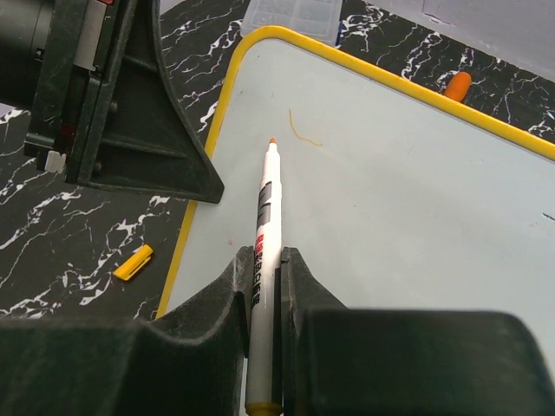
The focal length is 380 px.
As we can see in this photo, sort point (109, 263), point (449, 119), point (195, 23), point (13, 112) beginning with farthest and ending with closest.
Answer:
point (195, 23), point (13, 112), point (109, 263), point (449, 119)

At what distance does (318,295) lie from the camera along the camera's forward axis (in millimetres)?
93

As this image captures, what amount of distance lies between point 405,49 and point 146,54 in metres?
0.511

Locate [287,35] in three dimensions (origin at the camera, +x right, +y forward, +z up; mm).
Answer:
(5, 189, 86)

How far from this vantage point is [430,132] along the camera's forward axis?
17.1 cm

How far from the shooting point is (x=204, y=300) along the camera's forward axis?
3.57 inches

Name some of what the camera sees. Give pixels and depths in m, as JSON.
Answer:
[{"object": "short curved orange stroke", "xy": [299, 136], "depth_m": 0.202}, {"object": "flat white whiteboard", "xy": [459, 226], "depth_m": 0.176}, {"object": "slim white marker", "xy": [266, 208], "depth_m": 0.154}]

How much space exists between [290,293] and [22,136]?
50.3 cm

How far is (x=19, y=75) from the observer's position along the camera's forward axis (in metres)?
0.158

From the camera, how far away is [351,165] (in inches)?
7.57

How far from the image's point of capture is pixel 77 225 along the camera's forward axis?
407 mm

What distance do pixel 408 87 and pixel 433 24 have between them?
0.546 metres

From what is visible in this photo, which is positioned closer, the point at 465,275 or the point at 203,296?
the point at 203,296

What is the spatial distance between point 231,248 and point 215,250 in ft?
0.041

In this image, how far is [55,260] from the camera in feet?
1.266

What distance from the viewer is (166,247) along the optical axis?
39.6 cm

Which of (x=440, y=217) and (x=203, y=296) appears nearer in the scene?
(x=203, y=296)

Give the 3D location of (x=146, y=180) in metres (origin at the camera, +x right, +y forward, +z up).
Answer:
(-0.070, 0.205, 0.015)
